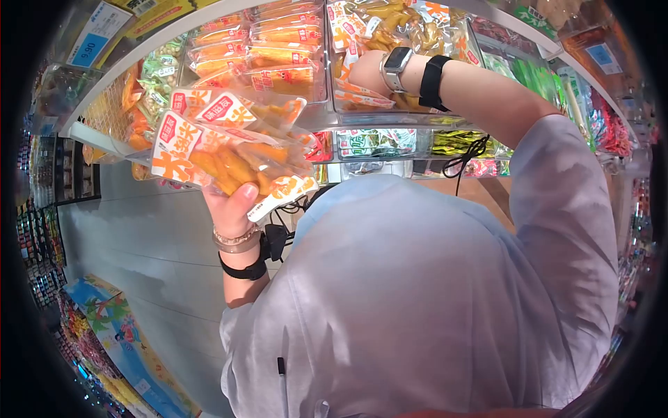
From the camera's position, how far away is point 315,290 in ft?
0.602

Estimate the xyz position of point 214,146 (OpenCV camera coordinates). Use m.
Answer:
(-0.095, -0.037, 0.138)

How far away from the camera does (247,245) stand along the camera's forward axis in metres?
0.241

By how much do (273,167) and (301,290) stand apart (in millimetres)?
120

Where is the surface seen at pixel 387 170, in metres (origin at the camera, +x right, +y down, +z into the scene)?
(0.208, -0.111, 0.938)

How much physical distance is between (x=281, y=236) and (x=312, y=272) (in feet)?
0.393

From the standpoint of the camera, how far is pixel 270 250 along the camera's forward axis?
0.300m

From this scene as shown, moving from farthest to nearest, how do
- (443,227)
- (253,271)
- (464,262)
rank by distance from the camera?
(253,271), (443,227), (464,262)

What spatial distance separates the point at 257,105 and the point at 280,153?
0.051 meters

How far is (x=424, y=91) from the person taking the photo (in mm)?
212

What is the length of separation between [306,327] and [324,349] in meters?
0.028

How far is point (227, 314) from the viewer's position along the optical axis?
26.2cm

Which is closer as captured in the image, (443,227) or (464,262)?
(464,262)

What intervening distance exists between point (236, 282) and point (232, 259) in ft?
0.197

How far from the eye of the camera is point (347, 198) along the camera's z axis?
1.097ft

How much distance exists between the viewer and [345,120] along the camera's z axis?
378 mm

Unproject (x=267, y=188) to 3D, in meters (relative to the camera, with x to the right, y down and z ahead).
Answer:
(-0.065, -0.006, 0.180)

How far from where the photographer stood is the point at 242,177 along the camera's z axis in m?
0.163

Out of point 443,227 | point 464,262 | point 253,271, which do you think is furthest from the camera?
point 253,271

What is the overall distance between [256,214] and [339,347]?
0.491 ft

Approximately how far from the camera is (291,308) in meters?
0.188

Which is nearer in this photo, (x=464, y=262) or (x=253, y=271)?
(x=464, y=262)
